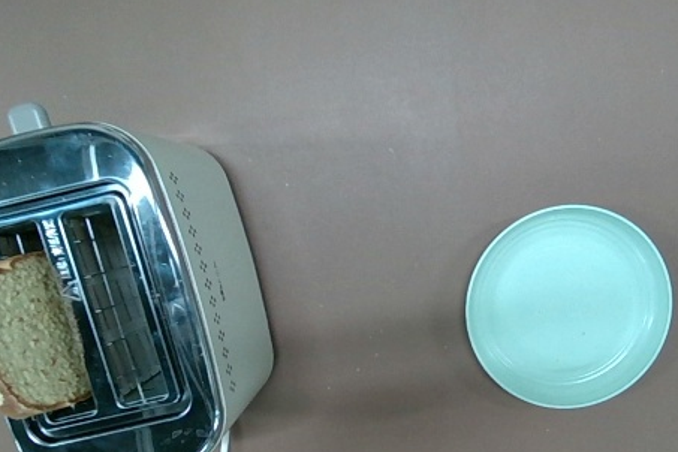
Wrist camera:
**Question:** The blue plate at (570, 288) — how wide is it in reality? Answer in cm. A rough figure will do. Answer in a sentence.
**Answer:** Side to side, the width of the blue plate at (570, 288) is about 20 cm.

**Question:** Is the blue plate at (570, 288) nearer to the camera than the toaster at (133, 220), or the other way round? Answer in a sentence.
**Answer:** Between the toaster at (133, 220) and the blue plate at (570, 288), the one that comes first in depth is the toaster.

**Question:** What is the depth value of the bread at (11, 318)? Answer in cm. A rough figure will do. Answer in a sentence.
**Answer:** The estimated depth of the bread at (11, 318) from the camera is 37 cm.

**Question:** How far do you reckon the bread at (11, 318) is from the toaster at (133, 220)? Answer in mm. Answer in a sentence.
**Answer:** The actual distance between the bread at (11, 318) and the toaster at (133, 220) is close to 98 mm.

